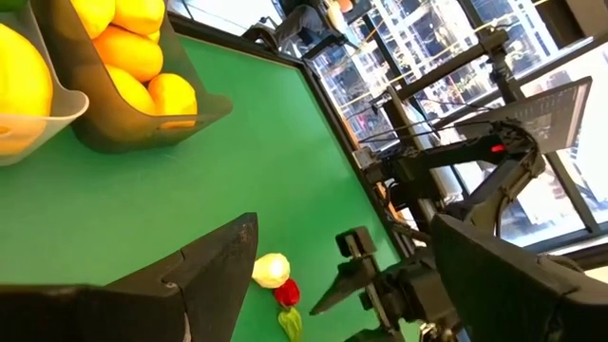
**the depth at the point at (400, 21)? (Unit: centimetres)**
Roughly 302.4 centimetres.

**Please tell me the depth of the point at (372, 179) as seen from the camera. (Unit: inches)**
Around 32.0 inches.

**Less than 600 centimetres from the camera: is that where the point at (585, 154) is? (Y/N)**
Y

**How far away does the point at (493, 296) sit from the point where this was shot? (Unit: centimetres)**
7.2 centimetres from the camera.

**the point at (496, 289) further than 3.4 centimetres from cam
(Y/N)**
Y

